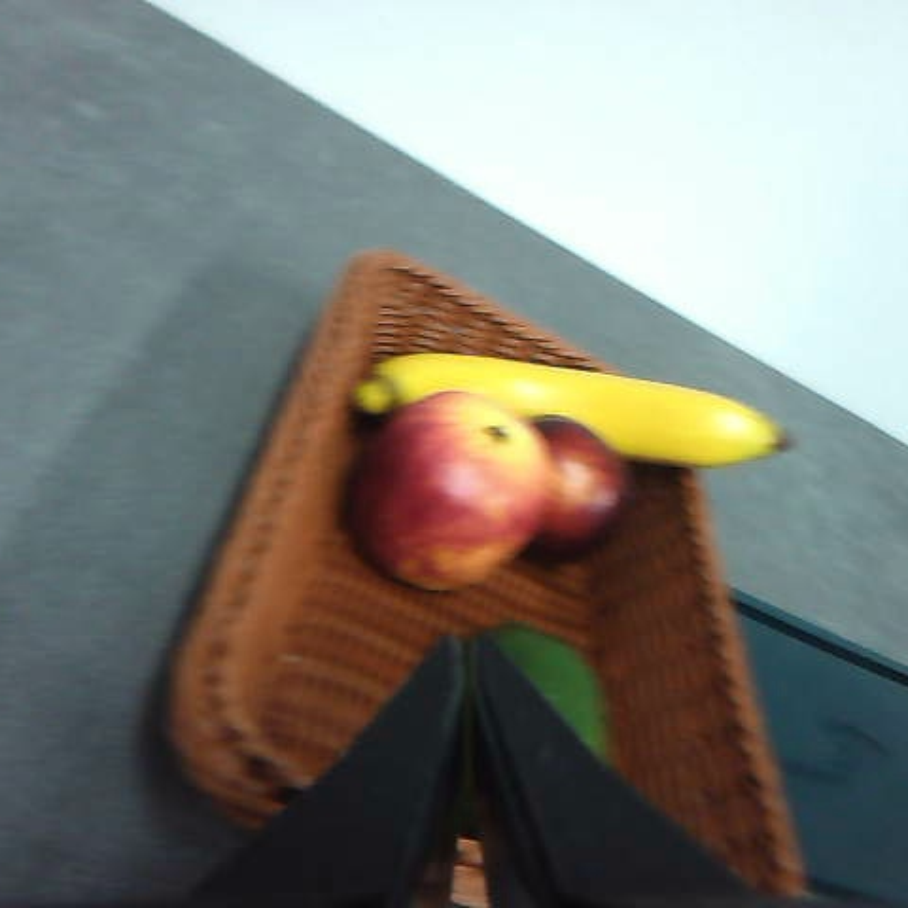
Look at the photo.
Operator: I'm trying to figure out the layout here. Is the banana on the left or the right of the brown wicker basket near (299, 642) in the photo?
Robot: Right
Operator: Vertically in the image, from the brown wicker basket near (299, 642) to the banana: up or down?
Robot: Up
